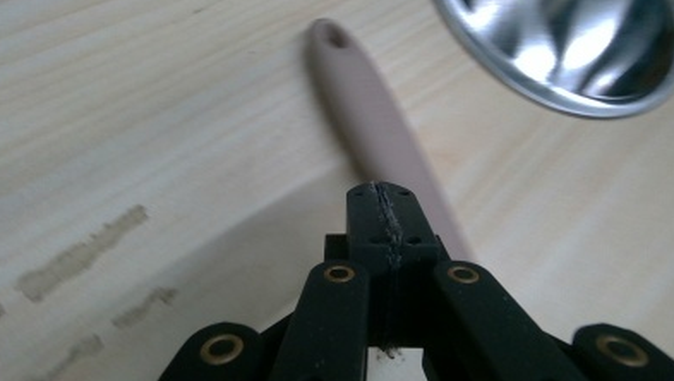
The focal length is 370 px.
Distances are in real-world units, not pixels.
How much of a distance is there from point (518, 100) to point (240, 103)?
0.12 metres

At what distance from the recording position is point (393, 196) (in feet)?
0.32

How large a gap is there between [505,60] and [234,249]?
0.14 meters

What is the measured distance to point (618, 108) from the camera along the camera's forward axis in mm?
167

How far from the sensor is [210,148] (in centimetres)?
12.9

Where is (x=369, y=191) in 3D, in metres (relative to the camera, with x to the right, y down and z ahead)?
(0.009, 0.000, 0.103)

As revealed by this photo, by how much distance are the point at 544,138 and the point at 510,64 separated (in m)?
0.04

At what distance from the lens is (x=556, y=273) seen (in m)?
0.14

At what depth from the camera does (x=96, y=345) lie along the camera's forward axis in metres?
0.11

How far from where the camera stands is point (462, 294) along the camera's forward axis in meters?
0.07

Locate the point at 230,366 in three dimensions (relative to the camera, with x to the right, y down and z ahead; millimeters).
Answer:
(-15, 25, 53)

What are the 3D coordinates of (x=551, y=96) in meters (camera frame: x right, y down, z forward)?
(0.095, -0.041, 0.161)

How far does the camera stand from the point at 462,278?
71 millimetres

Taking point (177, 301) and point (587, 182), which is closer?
point (177, 301)

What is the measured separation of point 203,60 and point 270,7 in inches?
1.42

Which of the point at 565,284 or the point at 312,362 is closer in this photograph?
the point at 312,362

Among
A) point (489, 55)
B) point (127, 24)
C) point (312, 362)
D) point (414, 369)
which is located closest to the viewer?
point (312, 362)

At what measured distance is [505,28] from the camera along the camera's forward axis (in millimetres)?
162

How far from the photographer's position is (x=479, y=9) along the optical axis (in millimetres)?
163

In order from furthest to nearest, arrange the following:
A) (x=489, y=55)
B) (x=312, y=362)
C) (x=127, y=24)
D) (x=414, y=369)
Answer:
(x=489, y=55) → (x=127, y=24) → (x=414, y=369) → (x=312, y=362)

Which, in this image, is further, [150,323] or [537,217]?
[537,217]

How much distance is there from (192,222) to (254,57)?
0.07 meters

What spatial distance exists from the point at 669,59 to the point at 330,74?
177mm
